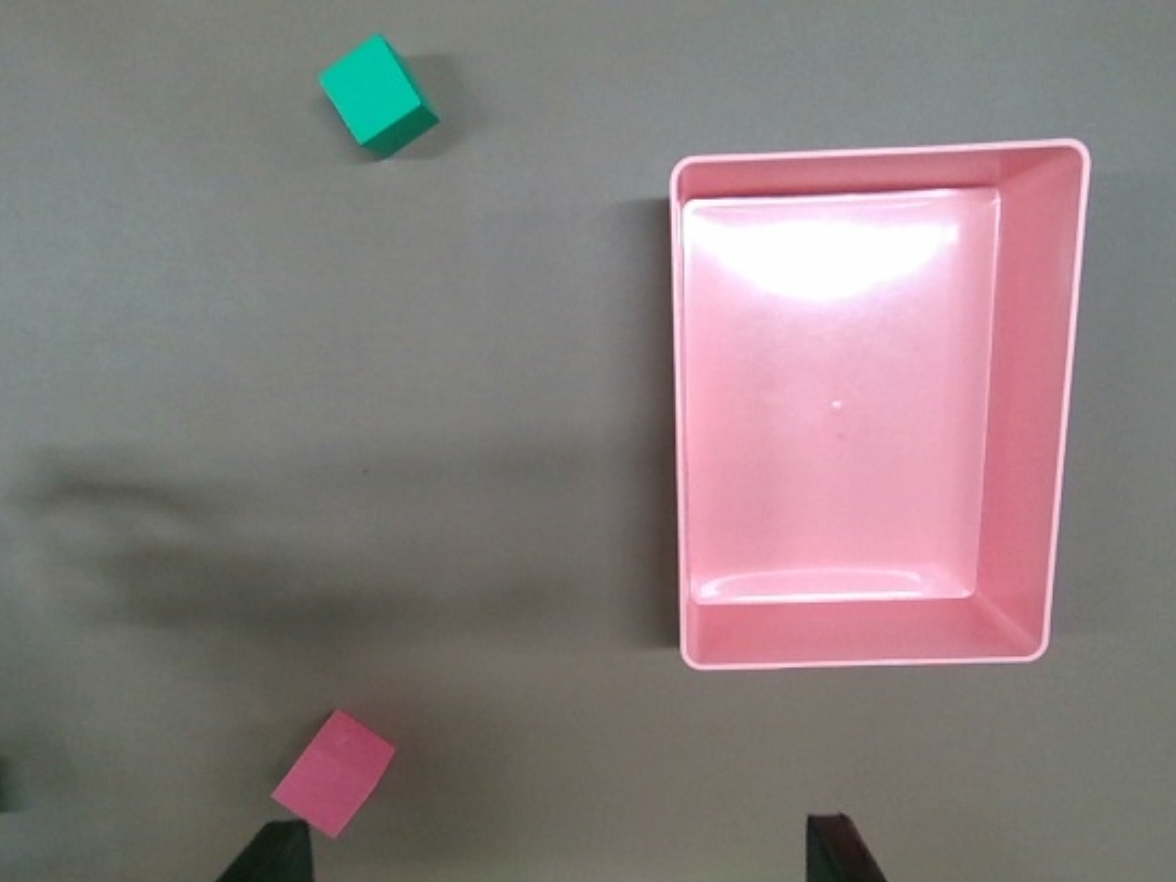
What width must the gripper clear to close on the green cube near [386, 113]? Answer in cm. Answer in JSON.

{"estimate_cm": 5.1}

i need the depth for the pink bin
Answer in cm. Answer in JSON.

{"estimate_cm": 59.3}

How far does the camera sit from the green cube near [386, 113]? Answer in cm. Answer in JSON.

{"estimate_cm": 52.8}

